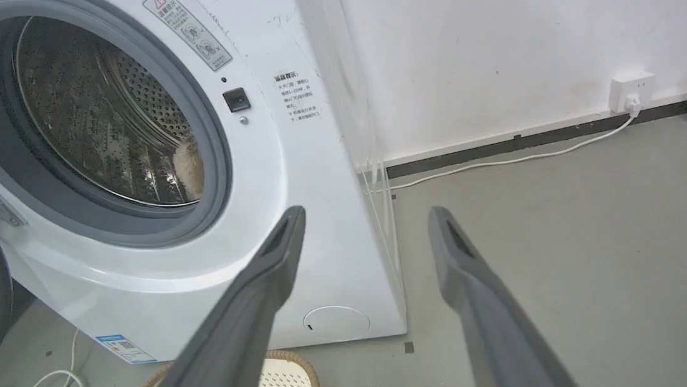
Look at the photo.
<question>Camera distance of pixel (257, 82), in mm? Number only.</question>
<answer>288</answer>
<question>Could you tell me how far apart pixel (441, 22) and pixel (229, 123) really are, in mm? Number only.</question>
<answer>613</answer>
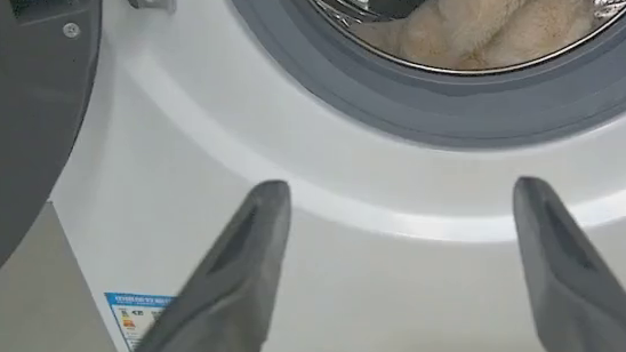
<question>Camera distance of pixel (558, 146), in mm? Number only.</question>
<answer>386</answer>
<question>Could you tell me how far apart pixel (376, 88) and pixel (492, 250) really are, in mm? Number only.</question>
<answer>162</answer>
